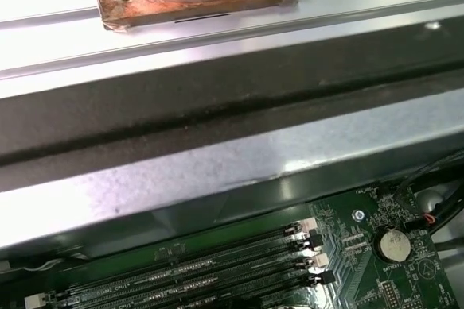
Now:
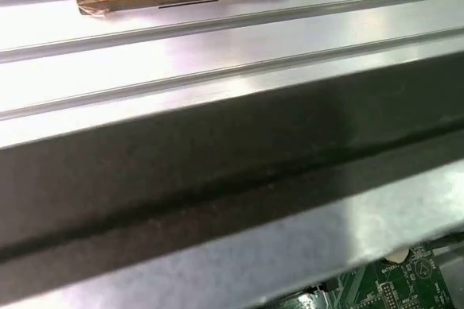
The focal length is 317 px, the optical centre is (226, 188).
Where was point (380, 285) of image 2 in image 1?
[380, 283]
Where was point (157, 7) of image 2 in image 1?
[173, 22]
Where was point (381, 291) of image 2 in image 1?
[382, 289]
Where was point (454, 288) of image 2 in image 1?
[462, 292]
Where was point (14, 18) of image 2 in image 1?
[48, 35]
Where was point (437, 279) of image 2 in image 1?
[441, 280]
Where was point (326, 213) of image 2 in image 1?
[224, 146]
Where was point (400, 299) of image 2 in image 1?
[402, 298]
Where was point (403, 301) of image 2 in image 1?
[405, 300]
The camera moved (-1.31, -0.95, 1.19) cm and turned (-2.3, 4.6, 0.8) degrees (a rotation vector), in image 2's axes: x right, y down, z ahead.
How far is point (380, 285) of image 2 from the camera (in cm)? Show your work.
Match in image 1: (380, 283)
Lens distortion: small
Corrected for the turn = (380, 283) rotated by (2.3, -4.6, -0.8) degrees = (349, 264)
Disparity in x = 349 - 380 = -31 px
Pixels from centre = 349 - 226 = 123 px
Depth = (focal length * move right - pixels from centre * move ahead) / disparity = (317 * (-1.31) - 123 * 1.19) / (-31) = (-415.27 - 146.37) / (-31) = -561.64 / (-31) = 18.1 cm
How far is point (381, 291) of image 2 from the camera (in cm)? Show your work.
Match in image 1: (382, 289)
Lens distortion: small
Corrected for the turn = (382, 289) rotated by (2.3, -4.6, -0.8) degrees = (351, 270)
Disparity in x = 351 - 381 = -30 px
Pixels from centre = 351 - 226 = 125 px
Depth = (focal length * move right - pixels from centre * move ahead) / disparity = (317 * (-1.31) - 125 * 1.19) / (-30) = (-415.27 - 148.75) / (-30) = -564.02 / (-30) = 18.8 cm
